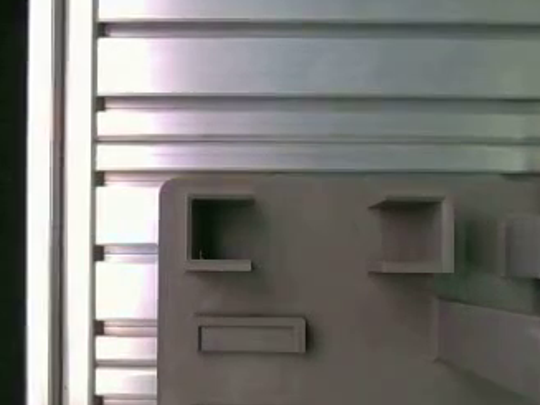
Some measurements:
point x=215, y=181 distance from lens: 13.6 inches
point x=48, y=4 z-depth: 13.8 inches
depth at point x=223, y=85: 13.9 inches
